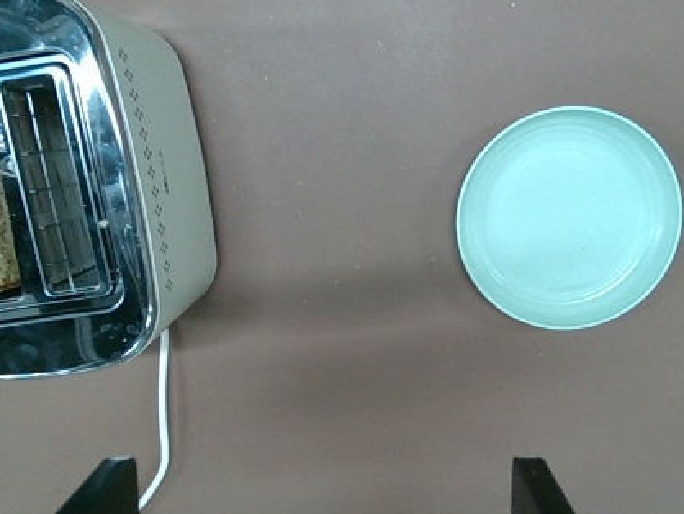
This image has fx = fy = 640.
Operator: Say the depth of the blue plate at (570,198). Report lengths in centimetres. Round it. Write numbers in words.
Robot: Fifty-seven centimetres
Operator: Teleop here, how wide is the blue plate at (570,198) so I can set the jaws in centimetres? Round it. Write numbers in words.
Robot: Twenty centimetres
